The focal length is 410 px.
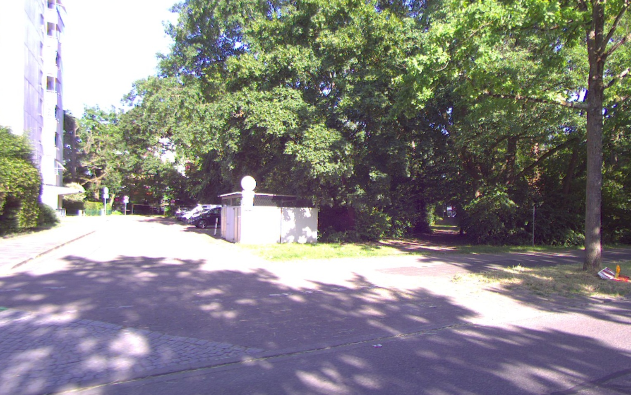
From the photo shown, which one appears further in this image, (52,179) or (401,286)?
(52,179)

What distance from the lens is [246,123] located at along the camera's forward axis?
17.5 meters

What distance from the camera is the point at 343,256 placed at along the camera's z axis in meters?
12.5

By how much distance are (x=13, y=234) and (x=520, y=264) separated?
17.9 metres

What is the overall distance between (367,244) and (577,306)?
405 inches

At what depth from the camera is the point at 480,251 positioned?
49.5 feet

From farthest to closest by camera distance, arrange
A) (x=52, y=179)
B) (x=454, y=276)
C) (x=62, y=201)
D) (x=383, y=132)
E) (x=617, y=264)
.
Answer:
1. (x=62, y=201)
2. (x=52, y=179)
3. (x=383, y=132)
4. (x=617, y=264)
5. (x=454, y=276)

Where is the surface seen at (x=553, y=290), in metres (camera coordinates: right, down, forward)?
(5.09, 1.92, 8.51)

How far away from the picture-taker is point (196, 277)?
337 inches

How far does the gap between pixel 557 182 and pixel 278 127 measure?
54.7 ft

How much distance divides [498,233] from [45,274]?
21.2 meters

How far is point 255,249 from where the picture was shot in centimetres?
1358

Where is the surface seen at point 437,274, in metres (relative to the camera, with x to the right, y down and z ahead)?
(3.05, 1.83, 9.97)

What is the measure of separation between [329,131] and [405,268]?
6881 millimetres

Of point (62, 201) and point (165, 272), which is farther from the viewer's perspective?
point (62, 201)

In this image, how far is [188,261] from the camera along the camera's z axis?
426 inches

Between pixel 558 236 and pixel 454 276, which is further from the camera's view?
pixel 558 236

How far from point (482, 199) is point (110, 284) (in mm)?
18269

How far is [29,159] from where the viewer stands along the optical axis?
19663 mm

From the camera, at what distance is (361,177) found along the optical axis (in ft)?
60.6

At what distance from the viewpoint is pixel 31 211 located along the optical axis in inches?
759

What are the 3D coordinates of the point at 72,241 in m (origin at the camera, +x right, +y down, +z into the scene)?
(-8.79, 1.55, 14.95)

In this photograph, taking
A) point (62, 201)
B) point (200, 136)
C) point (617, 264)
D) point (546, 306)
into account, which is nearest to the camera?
point (546, 306)
